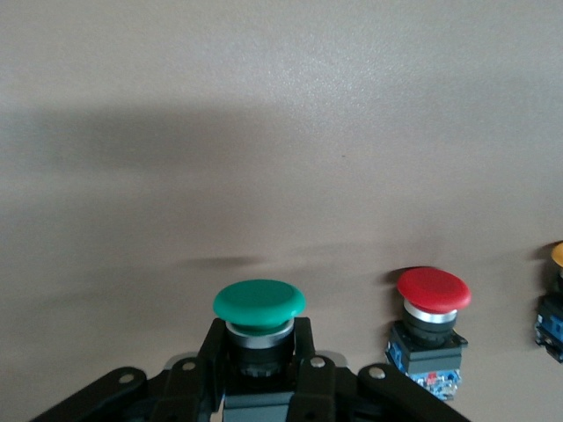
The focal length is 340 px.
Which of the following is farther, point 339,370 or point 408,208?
point 408,208

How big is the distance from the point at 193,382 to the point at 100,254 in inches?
4.28

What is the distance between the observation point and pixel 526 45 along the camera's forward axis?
173 millimetres

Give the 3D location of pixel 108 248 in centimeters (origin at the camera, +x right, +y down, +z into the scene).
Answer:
(-9.4, 1.9, 18.2)

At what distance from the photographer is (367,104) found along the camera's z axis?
174mm

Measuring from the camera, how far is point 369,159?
0.18 meters

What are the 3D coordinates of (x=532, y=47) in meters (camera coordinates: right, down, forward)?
(0.128, -0.085, 0.174)

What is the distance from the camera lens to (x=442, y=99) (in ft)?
0.58

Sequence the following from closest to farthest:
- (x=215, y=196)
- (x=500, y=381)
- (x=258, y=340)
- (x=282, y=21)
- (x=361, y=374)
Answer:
(x=361, y=374) → (x=258, y=340) → (x=282, y=21) → (x=215, y=196) → (x=500, y=381)

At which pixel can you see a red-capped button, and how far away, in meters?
(431, 321), 0.183 meters

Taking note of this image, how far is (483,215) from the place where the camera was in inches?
7.87

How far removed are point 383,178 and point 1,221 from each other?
20.1cm

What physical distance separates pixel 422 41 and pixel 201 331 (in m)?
0.20

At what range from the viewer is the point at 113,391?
0.332ft

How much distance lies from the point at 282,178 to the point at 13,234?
143 millimetres

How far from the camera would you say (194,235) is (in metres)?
0.18

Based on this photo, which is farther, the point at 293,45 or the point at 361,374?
the point at 293,45

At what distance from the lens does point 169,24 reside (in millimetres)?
154
